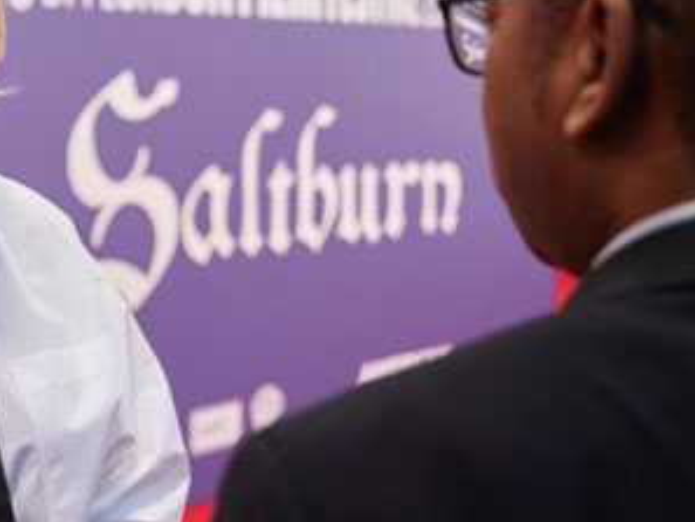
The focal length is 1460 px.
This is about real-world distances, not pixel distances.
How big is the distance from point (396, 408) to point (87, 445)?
2.99ft

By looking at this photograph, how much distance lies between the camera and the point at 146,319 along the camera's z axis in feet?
14.0

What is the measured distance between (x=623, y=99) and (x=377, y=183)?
452cm

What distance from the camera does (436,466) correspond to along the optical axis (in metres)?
0.62

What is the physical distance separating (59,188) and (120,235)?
0.95ft

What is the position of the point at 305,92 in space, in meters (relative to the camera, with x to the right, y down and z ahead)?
(-0.14, -0.56, 4.87)

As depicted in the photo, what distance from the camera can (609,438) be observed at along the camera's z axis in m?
0.61

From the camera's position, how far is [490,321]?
5.99m

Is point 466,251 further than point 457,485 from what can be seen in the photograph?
Yes

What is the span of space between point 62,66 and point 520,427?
348cm

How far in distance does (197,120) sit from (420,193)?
1283 millimetres

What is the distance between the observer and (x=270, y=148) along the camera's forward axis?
472 cm

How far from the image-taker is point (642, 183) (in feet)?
2.37

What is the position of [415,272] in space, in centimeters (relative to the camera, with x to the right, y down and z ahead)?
(25, 4, 546)

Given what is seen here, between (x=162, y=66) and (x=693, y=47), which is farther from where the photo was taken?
(x=162, y=66)

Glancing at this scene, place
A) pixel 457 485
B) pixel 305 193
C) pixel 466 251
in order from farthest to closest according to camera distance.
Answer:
pixel 466 251
pixel 305 193
pixel 457 485

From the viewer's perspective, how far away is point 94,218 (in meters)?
4.04

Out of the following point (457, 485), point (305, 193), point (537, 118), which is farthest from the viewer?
point (305, 193)

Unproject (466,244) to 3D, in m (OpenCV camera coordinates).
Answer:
(0.46, -0.07, 5.76)

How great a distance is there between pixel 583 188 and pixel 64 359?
88cm

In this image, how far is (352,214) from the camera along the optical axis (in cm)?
510

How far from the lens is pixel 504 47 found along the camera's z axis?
77 centimetres
